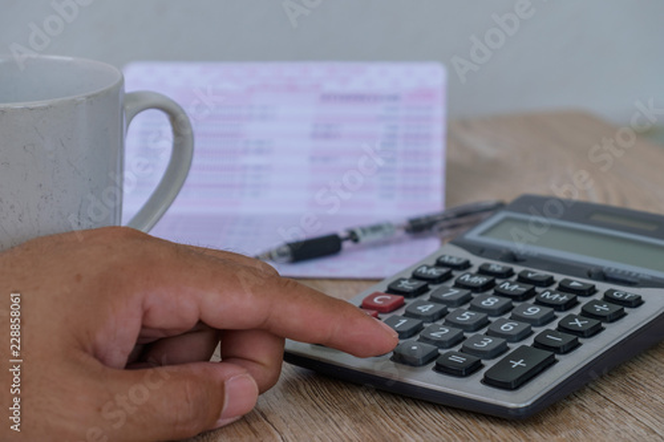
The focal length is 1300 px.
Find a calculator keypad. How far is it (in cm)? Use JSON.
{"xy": [493, 319], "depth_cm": 49.5}
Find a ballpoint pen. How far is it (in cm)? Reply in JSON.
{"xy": [381, 232], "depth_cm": 64.4}
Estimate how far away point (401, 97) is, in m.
0.730
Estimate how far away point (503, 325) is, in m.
0.481
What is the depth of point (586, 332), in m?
0.472
